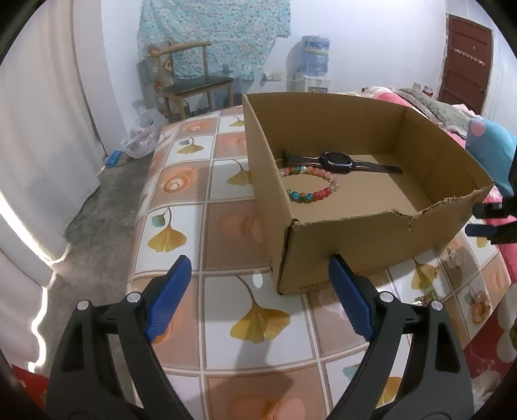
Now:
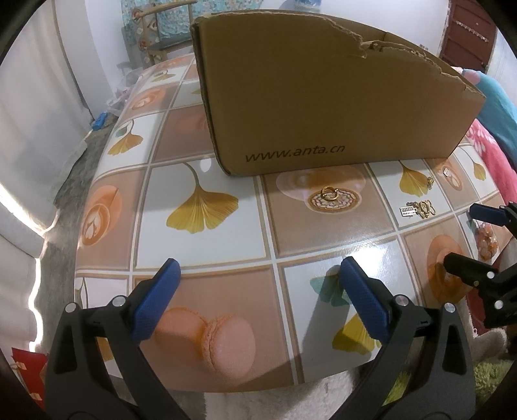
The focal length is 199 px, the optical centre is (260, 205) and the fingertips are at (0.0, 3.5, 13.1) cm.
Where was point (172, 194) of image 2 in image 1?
[229, 306]
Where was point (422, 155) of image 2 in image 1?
[432, 246]
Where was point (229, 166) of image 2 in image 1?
[285, 292]
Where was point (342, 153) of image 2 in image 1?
[371, 269]
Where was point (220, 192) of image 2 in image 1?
[274, 309]
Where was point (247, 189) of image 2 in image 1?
[296, 306]
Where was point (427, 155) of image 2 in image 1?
[436, 244]
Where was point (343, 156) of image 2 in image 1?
[371, 270]
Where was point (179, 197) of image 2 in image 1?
[237, 311]
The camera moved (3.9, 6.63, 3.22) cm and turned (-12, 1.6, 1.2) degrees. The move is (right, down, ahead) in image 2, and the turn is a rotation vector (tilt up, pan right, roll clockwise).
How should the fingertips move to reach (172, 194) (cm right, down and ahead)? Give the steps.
In image 1: (229, 306)
Lens distortion: too large to triangulate
Depth by eye ≈ 14.3 cm
Right of the camera ≈ -6.8 cm
Down from the camera ≈ -0.9 cm
Offset = (right, down, depth) - fingertips = (-6.8, -0.9, 14.3) - (0.0, 3.5, 13.1) = (-6.8, -4.4, 1.2) cm
Would the fingertips close on that exact spot? no
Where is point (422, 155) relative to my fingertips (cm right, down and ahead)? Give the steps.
In image 1: (432, 246)
Lens distortion: too large to triangulate
Depth by eye ≈ 16.5 cm
Right of the camera ≈ 18.6 cm
Down from the camera ≈ -5.7 cm
Offset = (right, down, depth) - fingertips = (18.6, -5.7, 16.5) - (0.0, 3.5, 13.1) = (18.6, -9.2, 3.4) cm
Would the fingertips close on that exact spot? no
